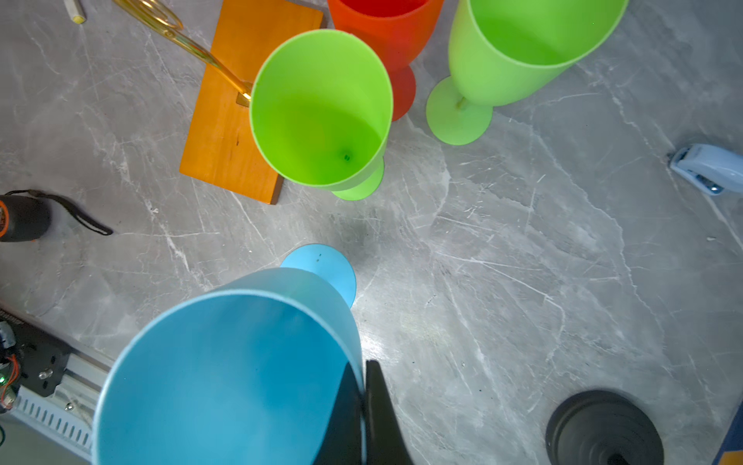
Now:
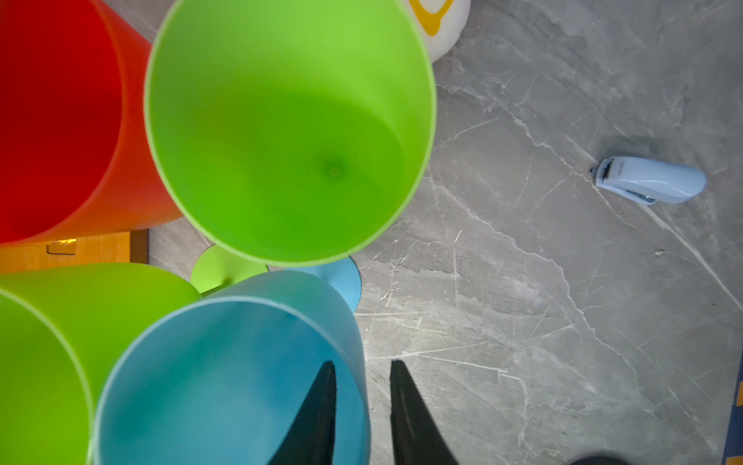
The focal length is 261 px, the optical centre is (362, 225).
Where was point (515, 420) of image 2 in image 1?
[549, 341]
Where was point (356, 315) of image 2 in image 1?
[442, 218]
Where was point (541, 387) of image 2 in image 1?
[578, 320]
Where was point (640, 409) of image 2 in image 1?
[659, 365]
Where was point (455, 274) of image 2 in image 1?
[530, 208]
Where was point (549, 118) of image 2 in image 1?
[643, 103]
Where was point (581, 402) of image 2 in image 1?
[608, 343]
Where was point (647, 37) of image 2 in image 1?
out of view
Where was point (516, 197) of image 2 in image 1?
[597, 160]
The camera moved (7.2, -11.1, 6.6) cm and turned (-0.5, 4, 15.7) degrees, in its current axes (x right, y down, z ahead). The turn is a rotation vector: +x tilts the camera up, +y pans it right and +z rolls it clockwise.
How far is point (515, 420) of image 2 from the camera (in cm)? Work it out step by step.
In image 1: (549, 341)
Lens distortion: small, but non-square pixels can throw off triangulation
Depth by eye ≈ 24.7 cm
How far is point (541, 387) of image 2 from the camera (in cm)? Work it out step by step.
In image 1: (578, 320)
Lens distortion: small, but non-square pixels can throw off triangulation
Depth by eye ≈ 24.5 cm
